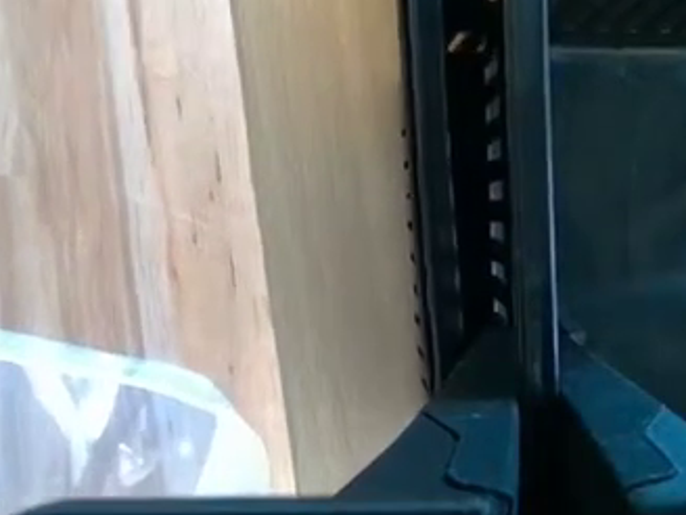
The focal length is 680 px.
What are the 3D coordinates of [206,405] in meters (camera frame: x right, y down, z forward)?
(-0.057, 0.064, 0.310)

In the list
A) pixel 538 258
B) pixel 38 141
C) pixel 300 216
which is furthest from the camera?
pixel 38 141

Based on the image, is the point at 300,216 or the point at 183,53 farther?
the point at 183,53

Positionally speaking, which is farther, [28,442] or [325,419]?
[28,442]

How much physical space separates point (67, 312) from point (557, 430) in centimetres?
25.5

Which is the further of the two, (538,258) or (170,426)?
(170,426)

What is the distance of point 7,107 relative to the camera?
28.6 centimetres

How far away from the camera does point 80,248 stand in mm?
295

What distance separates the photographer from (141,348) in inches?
11.93

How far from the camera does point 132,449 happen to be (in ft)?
1.001

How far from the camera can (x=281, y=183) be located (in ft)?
0.524

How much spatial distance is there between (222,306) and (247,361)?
0.087ft

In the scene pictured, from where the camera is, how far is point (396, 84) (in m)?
0.162

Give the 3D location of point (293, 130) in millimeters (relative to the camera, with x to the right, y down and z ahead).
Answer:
(-11, -29, 159)

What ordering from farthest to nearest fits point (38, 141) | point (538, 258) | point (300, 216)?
point (38, 141) → point (300, 216) → point (538, 258)

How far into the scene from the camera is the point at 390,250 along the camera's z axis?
0.164m

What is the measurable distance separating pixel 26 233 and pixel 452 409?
256 millimetres

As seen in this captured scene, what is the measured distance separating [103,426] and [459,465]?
0.267 meters

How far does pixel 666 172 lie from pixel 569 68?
4.1 centimetres

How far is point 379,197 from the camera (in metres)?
0.163

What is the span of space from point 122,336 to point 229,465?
0.073 m

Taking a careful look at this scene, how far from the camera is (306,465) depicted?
16.5cm

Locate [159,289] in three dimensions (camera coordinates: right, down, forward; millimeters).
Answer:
(-75, 13, 303)
